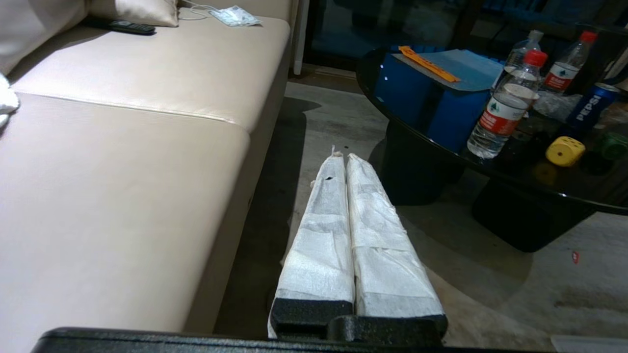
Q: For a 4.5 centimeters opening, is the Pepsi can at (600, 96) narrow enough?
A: Nope.
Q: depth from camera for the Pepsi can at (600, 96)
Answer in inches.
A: Its depth is about 31.5 inches.
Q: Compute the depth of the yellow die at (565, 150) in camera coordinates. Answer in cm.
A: 66.8 centimeters.
